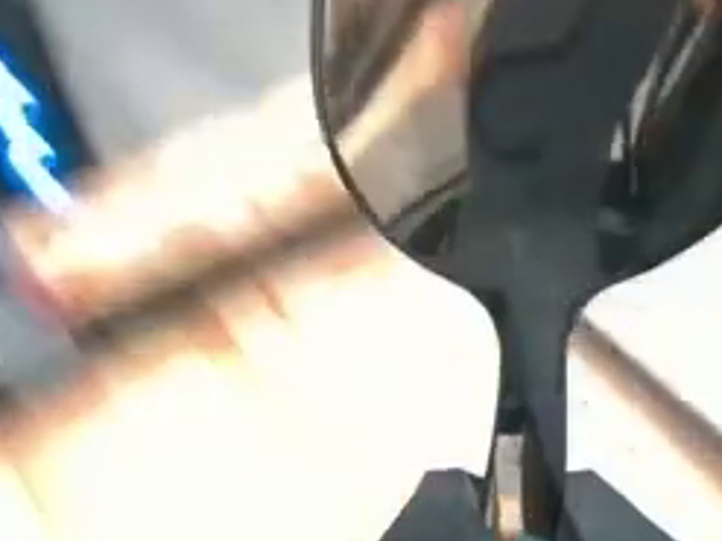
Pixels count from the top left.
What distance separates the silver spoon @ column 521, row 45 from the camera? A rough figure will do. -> 101 millimeters.
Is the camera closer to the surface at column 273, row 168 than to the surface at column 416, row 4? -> No.
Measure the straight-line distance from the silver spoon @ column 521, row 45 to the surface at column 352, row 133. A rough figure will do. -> 21 millimeters.
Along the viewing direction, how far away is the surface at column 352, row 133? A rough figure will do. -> 108 millimeters.
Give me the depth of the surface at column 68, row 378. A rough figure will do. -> 681 millimeters.
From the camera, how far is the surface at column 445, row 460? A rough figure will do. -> 598 millimeters.
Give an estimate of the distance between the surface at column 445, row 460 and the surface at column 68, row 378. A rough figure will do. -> 274 millimeters.
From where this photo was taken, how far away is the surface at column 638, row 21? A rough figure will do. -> 99 millimeters.
